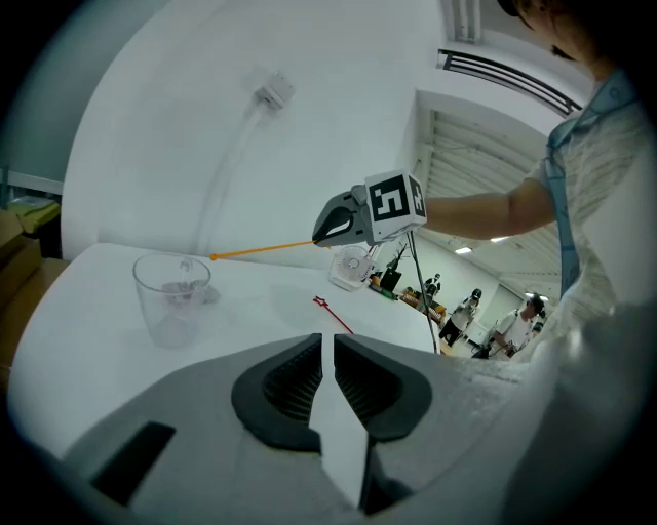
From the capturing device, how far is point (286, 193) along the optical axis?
53.2cm

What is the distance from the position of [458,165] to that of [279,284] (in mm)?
2785

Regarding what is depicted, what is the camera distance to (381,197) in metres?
0.191

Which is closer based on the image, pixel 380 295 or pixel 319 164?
pixel 319 164

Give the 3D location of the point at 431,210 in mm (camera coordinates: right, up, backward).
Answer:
(184, 88, -240)

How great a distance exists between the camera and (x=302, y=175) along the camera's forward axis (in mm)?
543

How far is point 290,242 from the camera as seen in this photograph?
67.1cm

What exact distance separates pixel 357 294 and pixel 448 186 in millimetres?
2983

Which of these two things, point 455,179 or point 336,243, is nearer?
point 336,243

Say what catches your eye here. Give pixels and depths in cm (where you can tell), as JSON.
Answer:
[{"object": "cup", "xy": [170, 296]}, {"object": "red star stick", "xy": [321, 303], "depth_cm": 43.3}]

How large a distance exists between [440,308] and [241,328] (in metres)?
5.310

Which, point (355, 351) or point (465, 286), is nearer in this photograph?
point (355, 351)

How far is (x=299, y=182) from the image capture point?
55.0 cm

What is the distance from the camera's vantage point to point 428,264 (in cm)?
438.4

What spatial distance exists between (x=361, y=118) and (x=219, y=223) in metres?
0.798

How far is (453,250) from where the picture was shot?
4.115m

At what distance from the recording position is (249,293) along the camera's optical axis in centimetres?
31.7

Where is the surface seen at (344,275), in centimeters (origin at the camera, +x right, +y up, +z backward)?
(6.5, -6.4, -62.8)
